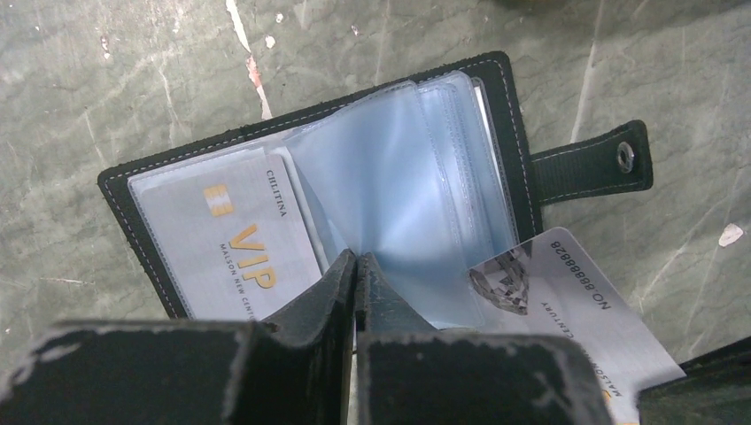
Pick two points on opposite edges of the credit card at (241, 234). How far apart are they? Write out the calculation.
Real span ~ 6.0 cm
Edges: (163, 261), (301, 215)
Span in pixels = sqrt((301 - 163)**2 + (261 - 215)**2) = 145 px
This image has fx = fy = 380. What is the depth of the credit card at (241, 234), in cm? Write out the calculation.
Distance from the camera = focal length * real span / span in pixels = 380 * 6.0 / 145 = 15.7 cm
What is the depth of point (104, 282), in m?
0.16
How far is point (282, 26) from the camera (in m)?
0.14
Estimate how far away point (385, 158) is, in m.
0.14
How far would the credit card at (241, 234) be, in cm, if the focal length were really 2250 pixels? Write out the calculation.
Distance from the camera = focal length * real span / span in pixels = 2250 * 6.0 / 145 = 93.1 cm
